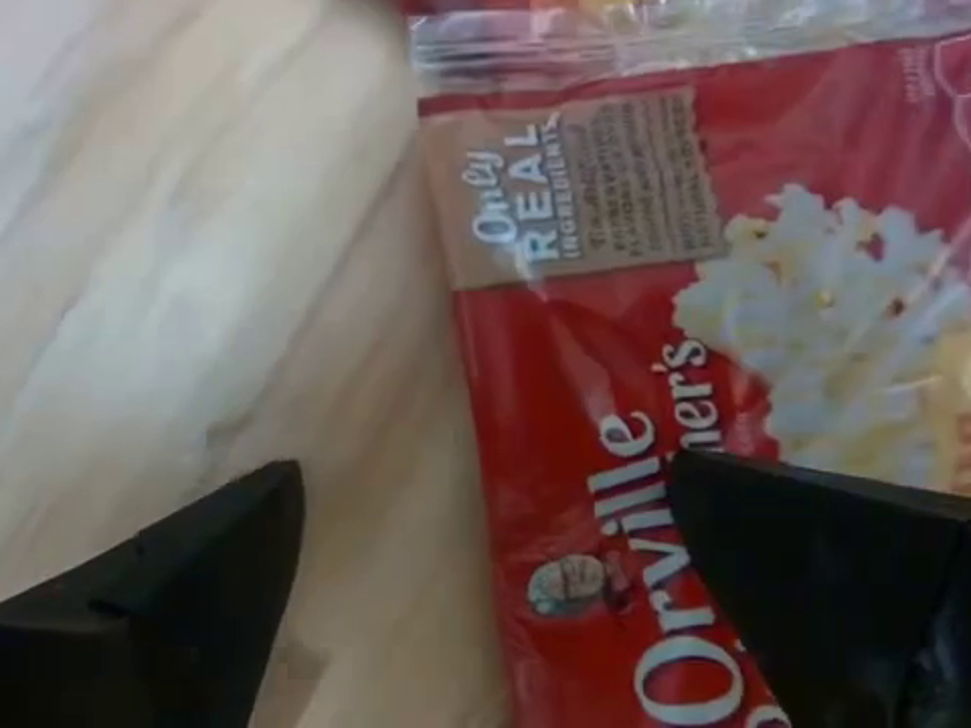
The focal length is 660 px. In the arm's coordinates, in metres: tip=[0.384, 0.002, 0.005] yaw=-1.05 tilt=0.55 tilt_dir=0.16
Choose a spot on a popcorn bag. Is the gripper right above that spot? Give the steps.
Popcorn bag: at (747, 189)
Where the gripper would land: (478, 483)
Error right in the image ≈ 0.046 m
Error up in the image ≈ 0.051 m
Image right, in the arm's axes = (cos(yaw), sin(yaw)) = (cos(-1.05), sin(-1.05)) = (0.498, -0.867)
Image up, in the arm's axes = (-sin(yaw), cos(yaw)) = (0.867, 0.498)
Move = error right × image right + error up × image up = 0.046 × (0.498, -0.867) + 0.051 × (0.867, 0.498) = (0.067, -0.014) m
Goal = tip + move = (0.384, 0.002) + (0.067, -0.014) = (0.451, -0.012) m
Length of the move = √(0.067² + (-0.014)²) = 0.068 m
Lined up (within 0.02 m)? 0.068 ≥ 0.02, so no
